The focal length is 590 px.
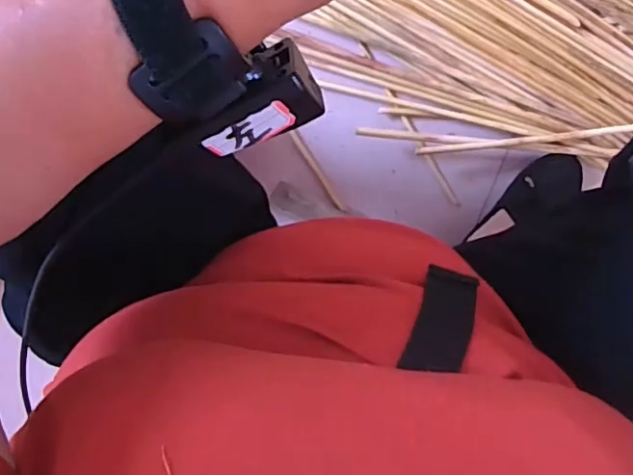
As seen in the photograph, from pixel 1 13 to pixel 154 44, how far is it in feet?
0.177

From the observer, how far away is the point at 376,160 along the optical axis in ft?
2.144

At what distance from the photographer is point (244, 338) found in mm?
271

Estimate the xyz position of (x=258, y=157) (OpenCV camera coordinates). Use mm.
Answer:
(-66, -90, 668)

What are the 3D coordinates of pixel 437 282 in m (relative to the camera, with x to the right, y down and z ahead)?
(0.069, 0.027, 0.338)

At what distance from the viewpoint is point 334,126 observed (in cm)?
63.5

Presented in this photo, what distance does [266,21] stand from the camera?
18.2cm

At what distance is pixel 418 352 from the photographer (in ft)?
0.947

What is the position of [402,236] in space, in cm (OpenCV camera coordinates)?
(5.6, 0.0, 38.6)

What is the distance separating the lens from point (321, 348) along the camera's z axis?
27.8 cm

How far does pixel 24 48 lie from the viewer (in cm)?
16.4

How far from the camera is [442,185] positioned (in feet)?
2.146

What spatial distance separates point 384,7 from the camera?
0.575 meters
